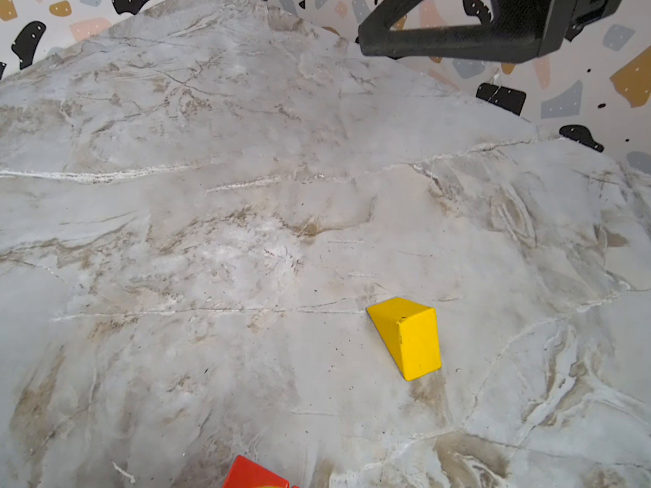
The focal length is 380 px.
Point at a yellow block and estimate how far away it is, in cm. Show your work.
Pixel: (404, 319)
Edge pixels: (387, 346), (436, 320)
Size in pixels = sqrt((436 - 387)^2 + (346 - 320)^2) = 55 px
Physical size ≈ 3.6 cm
Depth = focal length * physical size / size in pixels = 380 * 3.6 / 55 = 24.9 cm
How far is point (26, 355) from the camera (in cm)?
26.3
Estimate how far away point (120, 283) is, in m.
0.293
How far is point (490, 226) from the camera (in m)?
0.334
